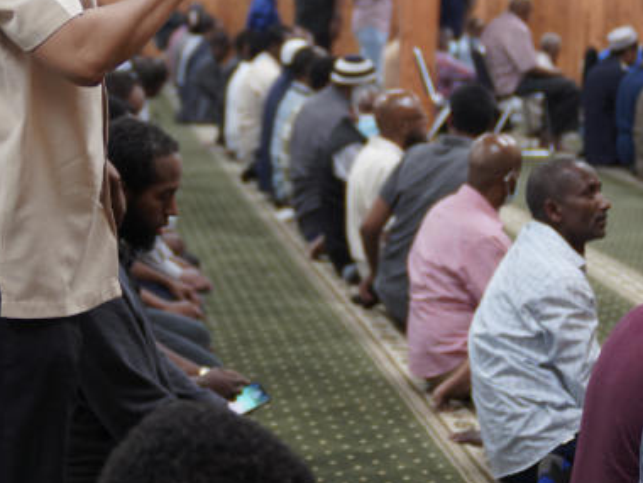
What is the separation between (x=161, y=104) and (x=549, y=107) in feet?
14.3

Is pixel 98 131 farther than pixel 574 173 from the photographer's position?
No

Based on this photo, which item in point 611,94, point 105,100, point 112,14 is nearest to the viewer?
point 112,14

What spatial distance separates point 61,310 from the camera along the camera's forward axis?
1.78 meters

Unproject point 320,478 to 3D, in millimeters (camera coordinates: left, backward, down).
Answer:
(3, -3706, 590)

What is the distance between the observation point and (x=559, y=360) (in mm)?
3575

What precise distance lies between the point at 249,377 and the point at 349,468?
0.93 meters

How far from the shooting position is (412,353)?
15.2ft

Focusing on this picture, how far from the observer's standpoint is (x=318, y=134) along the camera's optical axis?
660 centimetres

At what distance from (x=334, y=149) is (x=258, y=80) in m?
2.82

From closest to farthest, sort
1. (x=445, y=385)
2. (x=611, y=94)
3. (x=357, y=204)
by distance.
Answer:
1. (x=445, y=385)
2. (x=357, y=204)
3. (x=611, y=94)

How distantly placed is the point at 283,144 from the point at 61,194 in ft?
19.5

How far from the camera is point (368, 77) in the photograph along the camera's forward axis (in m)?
6.73

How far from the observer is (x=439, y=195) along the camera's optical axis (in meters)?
5.04

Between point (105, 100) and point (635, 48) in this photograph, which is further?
point (635, 48)

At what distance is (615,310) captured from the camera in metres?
5.67

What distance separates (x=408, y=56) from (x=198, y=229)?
2.94 metres

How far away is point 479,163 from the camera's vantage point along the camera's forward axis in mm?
4294

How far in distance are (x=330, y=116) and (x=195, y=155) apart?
368 cm

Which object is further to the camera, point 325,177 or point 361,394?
point 325,177

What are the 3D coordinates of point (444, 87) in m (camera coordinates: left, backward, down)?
(-0.86, -10.39, -1.08)

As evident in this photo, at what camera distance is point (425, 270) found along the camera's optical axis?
4491 millimetres

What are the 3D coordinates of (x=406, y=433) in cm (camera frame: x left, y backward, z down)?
(-24, -422, 54)
